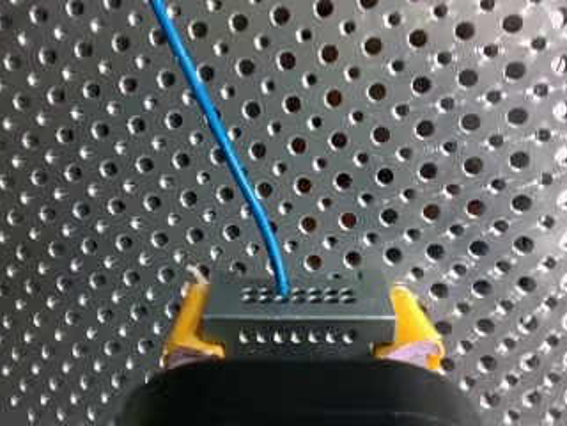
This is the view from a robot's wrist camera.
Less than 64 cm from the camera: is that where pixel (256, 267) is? Yes
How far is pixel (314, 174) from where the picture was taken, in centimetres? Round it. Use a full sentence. The z-distance from the camera to pixel (314, 174) is 26 cm.
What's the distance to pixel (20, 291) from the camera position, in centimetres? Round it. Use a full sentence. Pixel (20, 291) sits 30 cm from the camera.
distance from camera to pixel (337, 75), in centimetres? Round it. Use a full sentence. The z-distance from the camera to pixel (337, 75) is 25 cm.
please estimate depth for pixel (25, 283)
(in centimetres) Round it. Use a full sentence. The distance between the lens and pixel (25, 283) is 30 cm.
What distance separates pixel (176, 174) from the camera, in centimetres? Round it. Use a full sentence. The z-distance from the camera to pixel (176, 174) is 27 cm.
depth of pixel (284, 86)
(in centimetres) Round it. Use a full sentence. Pixel (284, 86) sits 26 cm from the camera.
